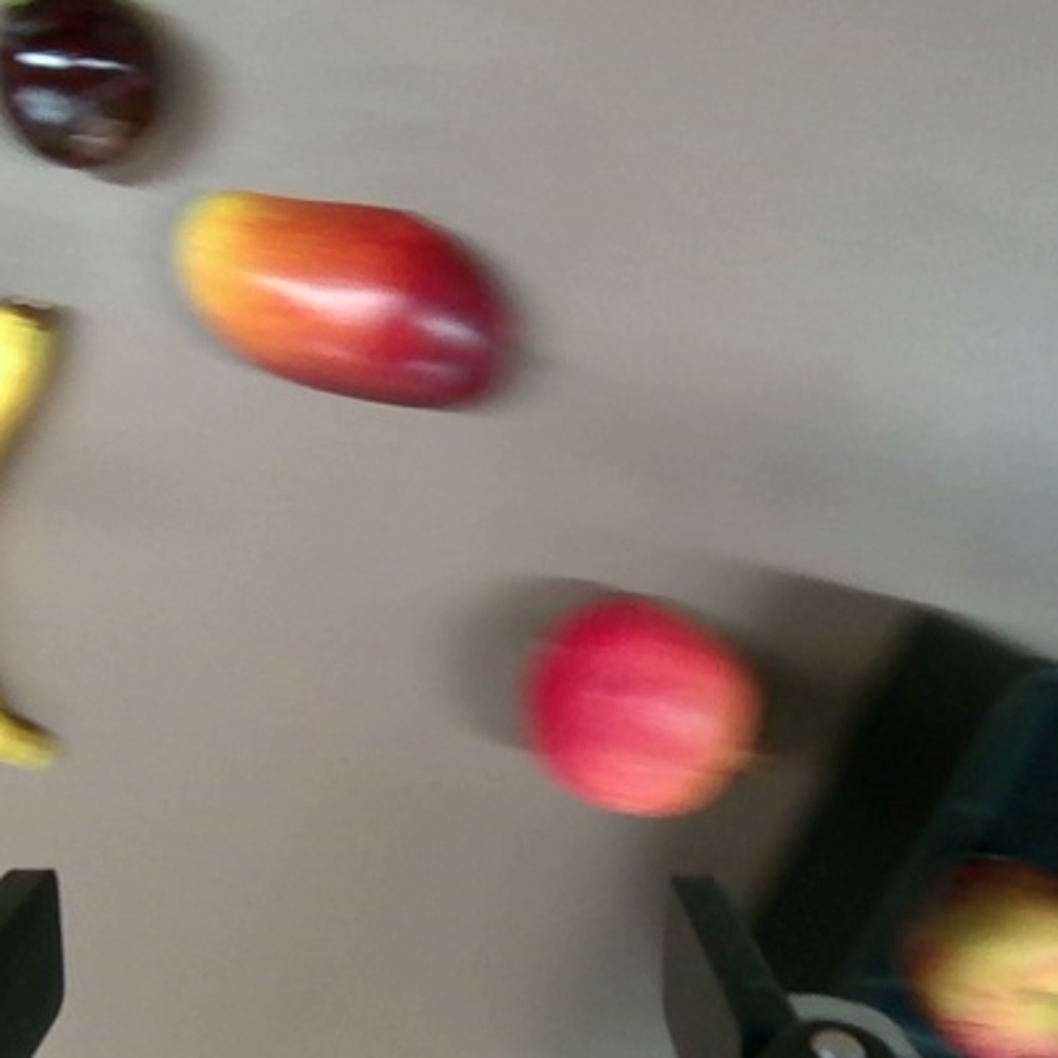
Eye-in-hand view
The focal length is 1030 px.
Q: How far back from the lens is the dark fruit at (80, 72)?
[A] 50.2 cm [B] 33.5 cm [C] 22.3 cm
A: [B] 33.5 cm
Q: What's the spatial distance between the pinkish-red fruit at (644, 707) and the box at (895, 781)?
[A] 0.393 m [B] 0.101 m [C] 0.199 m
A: [B] 0.101 m
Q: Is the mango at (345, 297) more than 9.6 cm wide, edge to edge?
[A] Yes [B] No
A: [B] No
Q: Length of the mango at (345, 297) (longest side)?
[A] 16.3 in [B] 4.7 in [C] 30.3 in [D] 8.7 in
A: [B] 4.7 in
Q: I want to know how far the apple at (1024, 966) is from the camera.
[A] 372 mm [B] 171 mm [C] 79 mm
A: [A] 372 mm
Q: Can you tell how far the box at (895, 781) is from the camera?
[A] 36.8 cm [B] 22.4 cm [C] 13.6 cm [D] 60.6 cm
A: [A] 36.8 cm
